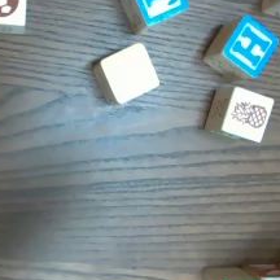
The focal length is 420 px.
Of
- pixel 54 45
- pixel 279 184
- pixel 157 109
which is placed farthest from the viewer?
pixel 279 184

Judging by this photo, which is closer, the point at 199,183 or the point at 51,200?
the point at 51,200

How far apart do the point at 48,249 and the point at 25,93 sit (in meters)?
0.111

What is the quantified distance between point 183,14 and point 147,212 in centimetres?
14.3

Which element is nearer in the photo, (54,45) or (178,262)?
(54,45)

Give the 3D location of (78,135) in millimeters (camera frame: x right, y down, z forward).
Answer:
(-44, -3, 295)

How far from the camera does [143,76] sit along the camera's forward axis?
0.273m

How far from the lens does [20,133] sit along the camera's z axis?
0.284m

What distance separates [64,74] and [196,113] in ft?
0.327

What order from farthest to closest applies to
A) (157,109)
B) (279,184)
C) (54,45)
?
1. (279,184)
2. (157,109)
3. (54,45)

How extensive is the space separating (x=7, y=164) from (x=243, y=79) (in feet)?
0.590

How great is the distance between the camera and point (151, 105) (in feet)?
1.009

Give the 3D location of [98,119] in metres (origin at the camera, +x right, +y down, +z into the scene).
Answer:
(-0.030, -0.014, 0.298)

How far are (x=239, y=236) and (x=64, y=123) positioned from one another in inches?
6.28

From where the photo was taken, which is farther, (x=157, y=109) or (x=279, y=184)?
(x=279, y=184)

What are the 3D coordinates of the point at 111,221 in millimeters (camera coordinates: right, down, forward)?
(-21, 59, 303)

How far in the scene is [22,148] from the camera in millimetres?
284

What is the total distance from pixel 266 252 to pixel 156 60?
0.562 feet

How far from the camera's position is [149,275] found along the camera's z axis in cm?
31.3

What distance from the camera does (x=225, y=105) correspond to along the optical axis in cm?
29.6

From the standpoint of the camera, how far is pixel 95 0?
0.294m

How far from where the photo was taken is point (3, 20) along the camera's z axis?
24.9 centimetres

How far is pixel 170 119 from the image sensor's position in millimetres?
312
